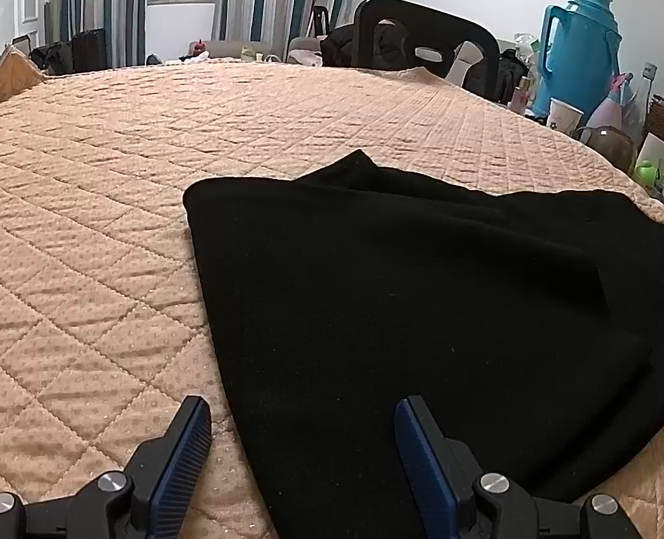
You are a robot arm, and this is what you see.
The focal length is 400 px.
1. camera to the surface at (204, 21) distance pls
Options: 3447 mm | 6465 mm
3447 mm
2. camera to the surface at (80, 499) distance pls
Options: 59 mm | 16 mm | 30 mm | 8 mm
59 mm
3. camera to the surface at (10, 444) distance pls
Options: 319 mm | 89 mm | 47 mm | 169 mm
89 mm
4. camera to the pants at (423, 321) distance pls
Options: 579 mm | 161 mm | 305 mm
161 mm
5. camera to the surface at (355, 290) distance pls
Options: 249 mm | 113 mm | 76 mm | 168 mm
168 mm
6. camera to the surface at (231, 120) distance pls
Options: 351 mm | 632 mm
351 mm
